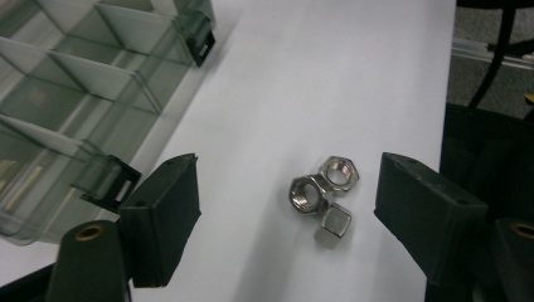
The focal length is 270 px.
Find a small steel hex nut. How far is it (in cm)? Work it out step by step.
Position in the image: (336, 164)
Edge pixels: (327, 159), (353, 185)
Size in pixels = √((353 - 327)² + (185 - 159)²) = 37 px
Actual size ≈ 2.0 cm
Distance from the camera = focal length × actual size / size in pixels = 270 × 2.0 / 37 = 14.6 cm
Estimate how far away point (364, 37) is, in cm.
21.7
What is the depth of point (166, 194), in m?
0.071
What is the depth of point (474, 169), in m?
0.260
